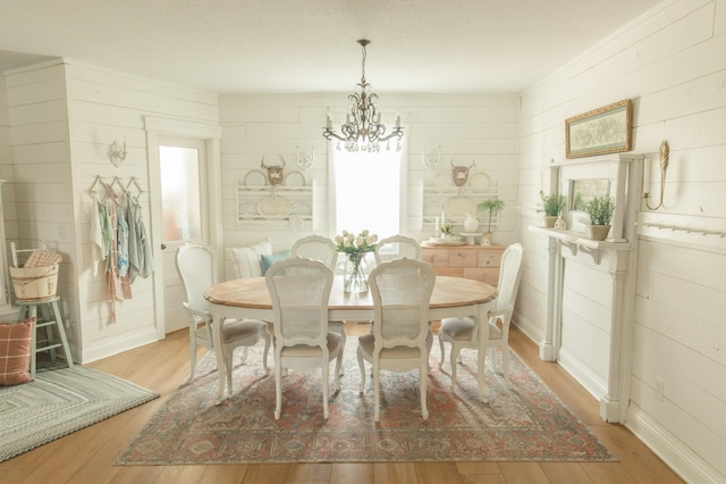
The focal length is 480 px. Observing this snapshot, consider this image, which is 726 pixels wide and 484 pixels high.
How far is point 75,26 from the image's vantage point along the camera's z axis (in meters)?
3.02

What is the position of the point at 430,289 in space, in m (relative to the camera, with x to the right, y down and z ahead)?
(0.41, 0.28, 2.87)

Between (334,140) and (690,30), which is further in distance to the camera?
(334,140)

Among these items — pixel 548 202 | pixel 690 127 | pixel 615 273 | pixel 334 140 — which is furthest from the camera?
pixel 334 140

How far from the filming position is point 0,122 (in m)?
4.18

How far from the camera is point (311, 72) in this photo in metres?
4.25

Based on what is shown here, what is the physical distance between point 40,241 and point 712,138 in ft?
15.9

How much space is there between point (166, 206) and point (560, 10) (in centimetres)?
389

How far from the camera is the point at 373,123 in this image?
11.4ft

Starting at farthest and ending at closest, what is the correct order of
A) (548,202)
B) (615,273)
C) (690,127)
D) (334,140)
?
1. (334,140)
2. (548,202)
3. (615,273)
4. (690,127)

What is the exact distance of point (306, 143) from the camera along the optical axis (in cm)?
531

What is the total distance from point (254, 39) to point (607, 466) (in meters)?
3.38

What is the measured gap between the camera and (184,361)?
4.08m

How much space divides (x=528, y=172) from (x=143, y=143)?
3791 millimetres

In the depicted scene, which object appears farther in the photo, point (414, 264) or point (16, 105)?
point (16, 105)

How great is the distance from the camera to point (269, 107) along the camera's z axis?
527 centimetres

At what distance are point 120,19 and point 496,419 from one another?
3393mm

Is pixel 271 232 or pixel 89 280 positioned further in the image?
pixel 271 232

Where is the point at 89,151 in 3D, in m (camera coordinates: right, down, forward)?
(-2.30, -0.76, 4.00)

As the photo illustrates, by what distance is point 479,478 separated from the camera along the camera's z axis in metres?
2.43

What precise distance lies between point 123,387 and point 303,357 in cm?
153

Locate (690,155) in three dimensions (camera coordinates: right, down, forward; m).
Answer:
(1.65, -0.44, 2.40)

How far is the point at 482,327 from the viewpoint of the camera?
3191 mm
